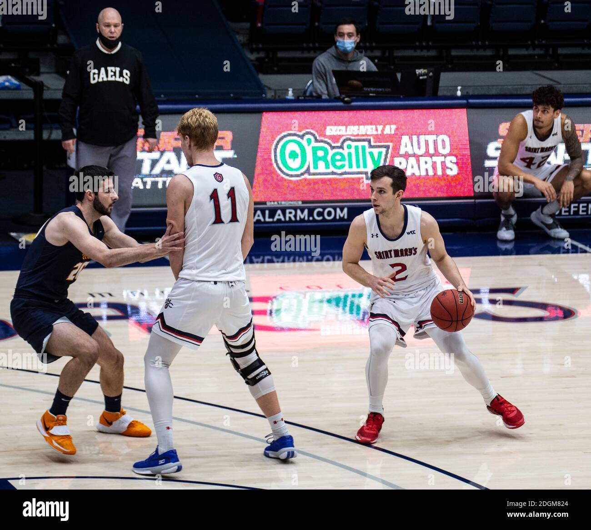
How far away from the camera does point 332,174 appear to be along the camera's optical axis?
10.3 metres

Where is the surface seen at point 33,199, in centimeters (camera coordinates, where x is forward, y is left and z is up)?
(1139, 331, 83)

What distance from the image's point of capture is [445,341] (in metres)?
5.10

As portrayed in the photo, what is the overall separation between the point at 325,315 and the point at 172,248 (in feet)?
11.0

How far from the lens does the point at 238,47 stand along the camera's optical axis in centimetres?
1620

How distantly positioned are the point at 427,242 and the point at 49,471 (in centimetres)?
241

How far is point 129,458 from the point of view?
4750mm

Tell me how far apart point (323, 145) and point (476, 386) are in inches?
218

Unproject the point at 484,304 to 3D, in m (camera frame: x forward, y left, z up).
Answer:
(7.85, -1.65, -0.34)

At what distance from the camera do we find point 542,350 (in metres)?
6.63

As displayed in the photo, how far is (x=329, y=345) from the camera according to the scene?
22.4 feet

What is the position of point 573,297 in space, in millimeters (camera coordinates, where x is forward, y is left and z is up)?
(8062, -2494, -291)

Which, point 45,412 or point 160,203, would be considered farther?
point 160,203

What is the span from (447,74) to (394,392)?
11.7 meters

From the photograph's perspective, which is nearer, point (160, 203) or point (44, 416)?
point (44, 416)

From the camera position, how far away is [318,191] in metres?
10.3

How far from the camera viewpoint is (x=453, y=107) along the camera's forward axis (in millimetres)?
10484

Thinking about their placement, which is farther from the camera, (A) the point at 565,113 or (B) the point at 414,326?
(A) the point at 565,113

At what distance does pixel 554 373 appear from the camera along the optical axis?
6109mm

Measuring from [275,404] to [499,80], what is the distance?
13.0 meters

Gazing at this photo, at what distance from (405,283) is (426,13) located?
1234cm
